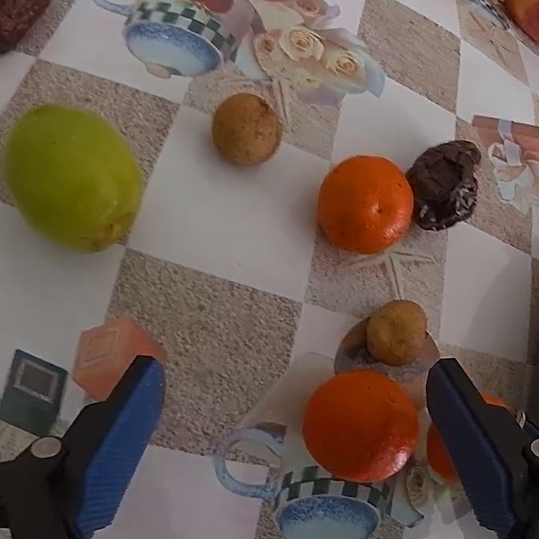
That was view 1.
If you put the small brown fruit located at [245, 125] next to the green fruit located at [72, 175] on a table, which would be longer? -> The green fruit
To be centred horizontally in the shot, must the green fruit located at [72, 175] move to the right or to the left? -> Right
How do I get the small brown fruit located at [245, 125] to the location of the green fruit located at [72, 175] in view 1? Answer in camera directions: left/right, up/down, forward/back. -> Left by 4.4 cm, down by 2.2 cm and back by 3.9 cm
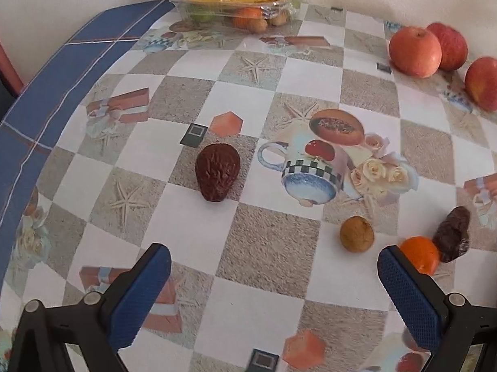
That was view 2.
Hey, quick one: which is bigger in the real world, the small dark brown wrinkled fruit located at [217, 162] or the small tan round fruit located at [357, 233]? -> The small dark brown wrinkled fruit
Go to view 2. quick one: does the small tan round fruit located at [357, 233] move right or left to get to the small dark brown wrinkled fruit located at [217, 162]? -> Left
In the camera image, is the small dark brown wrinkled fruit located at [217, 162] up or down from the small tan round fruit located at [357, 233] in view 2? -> Up
